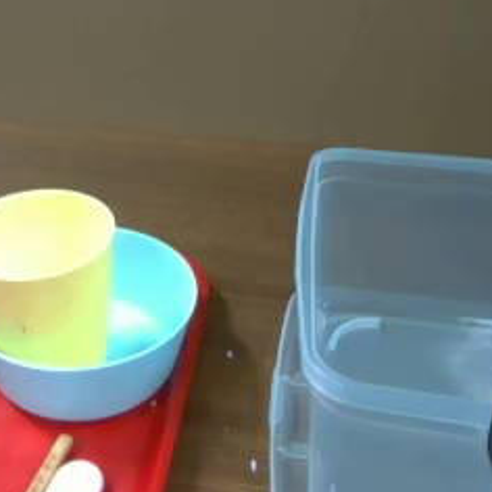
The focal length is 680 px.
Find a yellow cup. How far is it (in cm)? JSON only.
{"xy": [36, 238], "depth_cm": 34.6}
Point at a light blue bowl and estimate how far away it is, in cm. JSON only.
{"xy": [74, 395], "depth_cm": 31.0}
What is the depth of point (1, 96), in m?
0.668
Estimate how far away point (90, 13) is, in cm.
61.5
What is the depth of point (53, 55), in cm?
63.9
